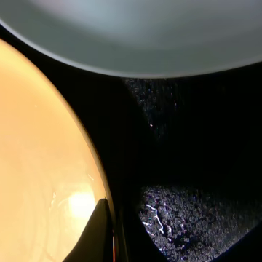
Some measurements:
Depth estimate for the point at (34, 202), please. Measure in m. 0.101
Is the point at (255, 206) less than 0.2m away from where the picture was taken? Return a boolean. True
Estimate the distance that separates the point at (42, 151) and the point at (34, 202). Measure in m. 0.024
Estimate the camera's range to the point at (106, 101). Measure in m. 0.099
